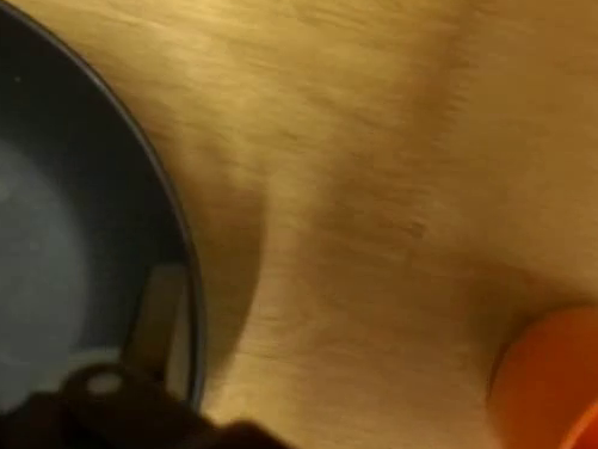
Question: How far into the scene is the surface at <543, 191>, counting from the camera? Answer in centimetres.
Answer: 26.4 centimetres

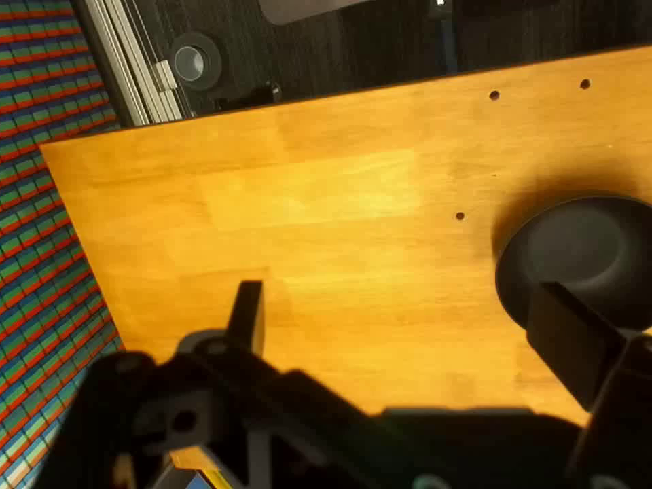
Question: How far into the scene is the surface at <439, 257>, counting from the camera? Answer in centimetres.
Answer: 60.3 centimetres

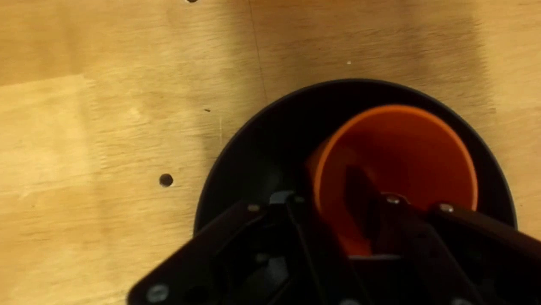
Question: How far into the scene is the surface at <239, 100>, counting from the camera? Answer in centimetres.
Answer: 23.4 centimetres

